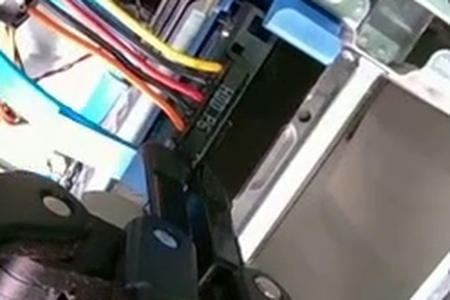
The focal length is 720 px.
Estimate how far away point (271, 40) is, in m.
0.157
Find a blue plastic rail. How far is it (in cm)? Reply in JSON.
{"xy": [297, 17], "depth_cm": 14.7}
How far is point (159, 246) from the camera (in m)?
0.117
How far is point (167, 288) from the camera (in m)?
0.107
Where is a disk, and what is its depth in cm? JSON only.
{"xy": [250, 105], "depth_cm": 16.3}
